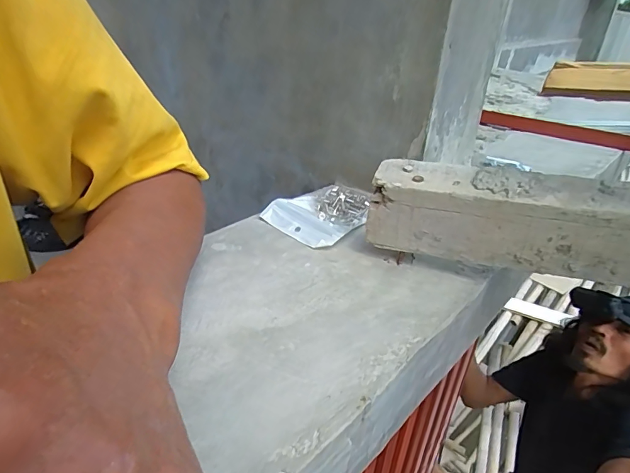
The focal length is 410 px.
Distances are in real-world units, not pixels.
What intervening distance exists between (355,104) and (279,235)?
160 mm

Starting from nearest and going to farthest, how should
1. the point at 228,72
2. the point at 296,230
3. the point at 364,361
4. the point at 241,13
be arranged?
the point at 364,361, the point at 296,230, the point at 241,13, the point at 228,72

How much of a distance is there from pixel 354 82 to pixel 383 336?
10.55 inches

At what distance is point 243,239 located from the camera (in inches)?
13.64

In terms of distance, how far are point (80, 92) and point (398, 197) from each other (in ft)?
0.65

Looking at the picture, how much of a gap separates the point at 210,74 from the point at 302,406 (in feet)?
1.58

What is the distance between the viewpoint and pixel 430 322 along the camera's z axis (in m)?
0.26

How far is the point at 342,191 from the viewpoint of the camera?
1.340 ft

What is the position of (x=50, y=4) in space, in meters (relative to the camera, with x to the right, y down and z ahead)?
(-0.112, -0.098, 0.175)

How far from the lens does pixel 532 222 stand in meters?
0.26

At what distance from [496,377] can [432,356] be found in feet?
3.42

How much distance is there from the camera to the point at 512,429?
2.32 m

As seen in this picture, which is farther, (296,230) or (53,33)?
(296,230)

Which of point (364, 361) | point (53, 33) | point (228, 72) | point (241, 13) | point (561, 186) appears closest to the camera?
point (53, 33)

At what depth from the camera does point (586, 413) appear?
924mm

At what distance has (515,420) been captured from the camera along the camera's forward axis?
2.33m

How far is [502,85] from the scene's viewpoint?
1.39 meters

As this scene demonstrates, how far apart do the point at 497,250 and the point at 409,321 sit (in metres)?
0.08

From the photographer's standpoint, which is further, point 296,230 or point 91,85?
point 296,230

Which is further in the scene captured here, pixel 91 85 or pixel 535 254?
pixel 535 254

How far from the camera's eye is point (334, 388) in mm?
212

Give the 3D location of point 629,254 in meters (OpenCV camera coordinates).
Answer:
(0.188, 0.011, 0.249)

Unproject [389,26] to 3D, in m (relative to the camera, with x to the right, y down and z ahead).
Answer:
(0.066, -0.186, 0.372)
